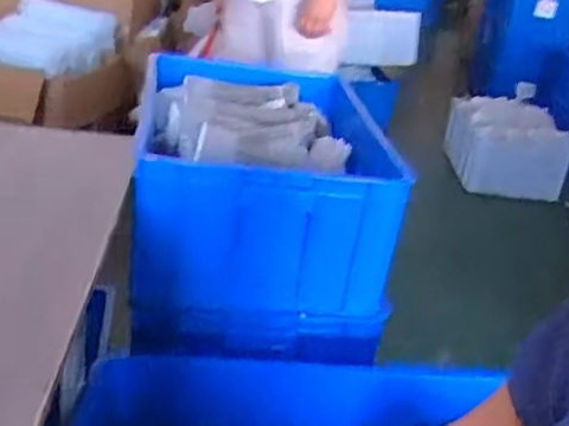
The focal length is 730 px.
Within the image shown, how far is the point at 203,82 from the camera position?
1.399 m

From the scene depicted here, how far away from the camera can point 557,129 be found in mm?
2665

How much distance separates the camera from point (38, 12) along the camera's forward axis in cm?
238.6

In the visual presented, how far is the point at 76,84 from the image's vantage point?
2644 millimetres

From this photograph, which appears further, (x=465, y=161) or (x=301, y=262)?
(x=465, y=161)

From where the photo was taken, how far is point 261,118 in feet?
4.279

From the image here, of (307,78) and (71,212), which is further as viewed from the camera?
(307,78)

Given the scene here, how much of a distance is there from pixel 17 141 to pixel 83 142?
9.8 cm

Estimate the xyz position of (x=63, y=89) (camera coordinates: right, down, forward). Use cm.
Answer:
(-79.9, -44.8, 268.1)

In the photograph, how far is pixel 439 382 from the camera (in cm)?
101.8

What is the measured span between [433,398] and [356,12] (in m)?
2.043

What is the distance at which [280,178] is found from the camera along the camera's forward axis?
3.328ft

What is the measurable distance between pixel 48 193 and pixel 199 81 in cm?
37.1

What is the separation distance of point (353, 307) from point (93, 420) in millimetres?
414

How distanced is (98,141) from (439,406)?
0.649 metres

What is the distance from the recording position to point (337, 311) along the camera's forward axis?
1.129 metres

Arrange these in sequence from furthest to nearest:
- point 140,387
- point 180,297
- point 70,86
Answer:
point 70,86 → point 180,297 → point 140,387

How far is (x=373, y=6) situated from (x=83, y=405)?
7.443ft

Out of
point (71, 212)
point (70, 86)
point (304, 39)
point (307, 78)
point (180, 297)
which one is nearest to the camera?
point (180, 297)

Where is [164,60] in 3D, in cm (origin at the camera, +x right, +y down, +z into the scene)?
(-23.2, -29.4, 142.4)

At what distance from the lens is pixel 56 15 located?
2404 millimetres

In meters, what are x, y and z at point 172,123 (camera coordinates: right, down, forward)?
(-0.195, -0.156, 1.286)

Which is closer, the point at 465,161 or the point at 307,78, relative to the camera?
the point at 307,78
